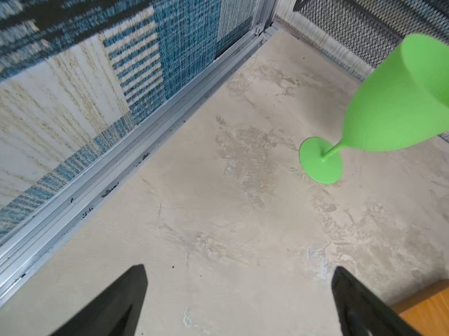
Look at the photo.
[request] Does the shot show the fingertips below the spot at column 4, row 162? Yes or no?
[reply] Yes.
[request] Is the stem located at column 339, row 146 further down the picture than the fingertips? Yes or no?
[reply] No.
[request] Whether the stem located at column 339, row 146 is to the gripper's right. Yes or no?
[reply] Yes
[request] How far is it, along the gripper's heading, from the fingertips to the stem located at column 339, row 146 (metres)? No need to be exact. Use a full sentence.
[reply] The gripper's remaining advance to be level with the stem located at column 339, row 146 is 0.18 metres.
